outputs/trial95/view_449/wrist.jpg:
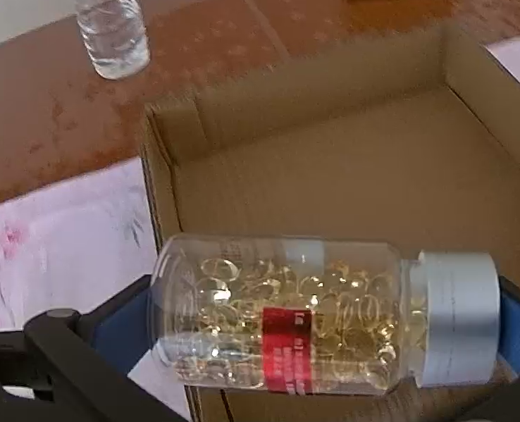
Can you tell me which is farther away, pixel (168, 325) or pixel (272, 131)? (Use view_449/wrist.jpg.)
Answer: pixel (272, 131)
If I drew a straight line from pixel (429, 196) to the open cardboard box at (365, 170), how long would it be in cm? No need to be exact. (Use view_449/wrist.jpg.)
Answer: 5
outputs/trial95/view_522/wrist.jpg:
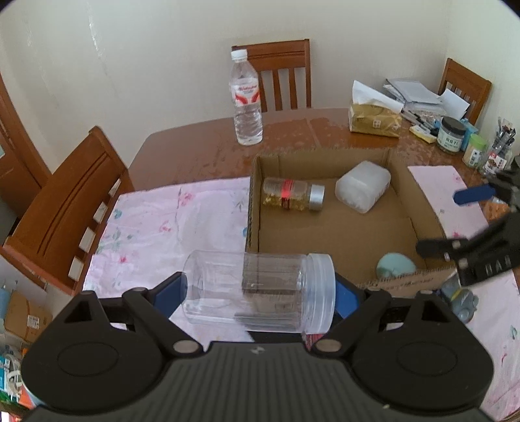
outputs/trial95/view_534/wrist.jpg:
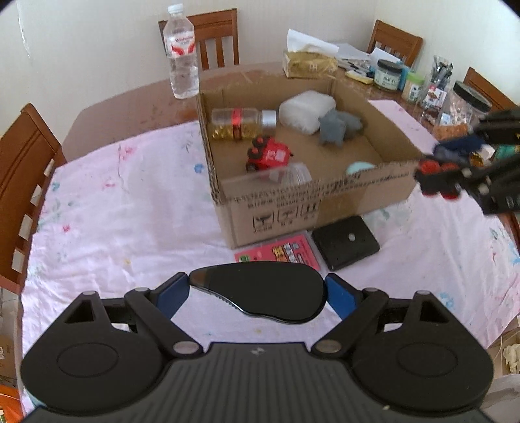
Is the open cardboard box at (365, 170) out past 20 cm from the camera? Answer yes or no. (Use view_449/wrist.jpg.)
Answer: Yes
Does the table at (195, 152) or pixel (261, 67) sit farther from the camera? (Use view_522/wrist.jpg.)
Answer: pixel (261, 67)
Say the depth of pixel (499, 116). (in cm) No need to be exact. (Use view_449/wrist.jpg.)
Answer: 35
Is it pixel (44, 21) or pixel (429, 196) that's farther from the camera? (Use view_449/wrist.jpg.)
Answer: pixel (44, 21)
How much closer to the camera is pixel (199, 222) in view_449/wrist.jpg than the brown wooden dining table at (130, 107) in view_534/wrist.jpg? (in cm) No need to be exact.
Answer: 11
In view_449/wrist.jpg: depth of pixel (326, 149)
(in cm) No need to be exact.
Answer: 39
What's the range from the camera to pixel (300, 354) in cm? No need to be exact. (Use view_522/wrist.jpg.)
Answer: 6
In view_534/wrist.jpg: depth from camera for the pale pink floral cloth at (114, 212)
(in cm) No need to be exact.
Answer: 28
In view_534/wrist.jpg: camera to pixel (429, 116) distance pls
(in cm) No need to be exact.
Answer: 45
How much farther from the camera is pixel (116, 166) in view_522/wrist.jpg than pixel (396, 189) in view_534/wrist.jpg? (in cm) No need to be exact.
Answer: 30
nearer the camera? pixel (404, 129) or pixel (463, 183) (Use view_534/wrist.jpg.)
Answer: pixel (463, 183)
